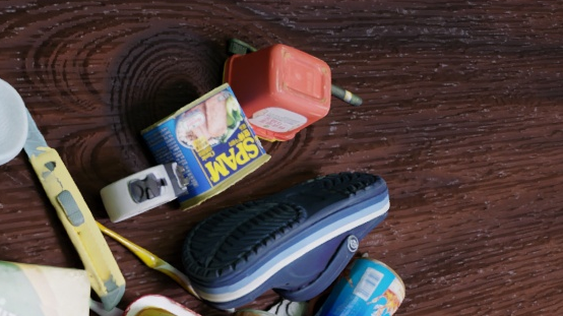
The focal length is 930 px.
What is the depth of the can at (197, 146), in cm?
86.9
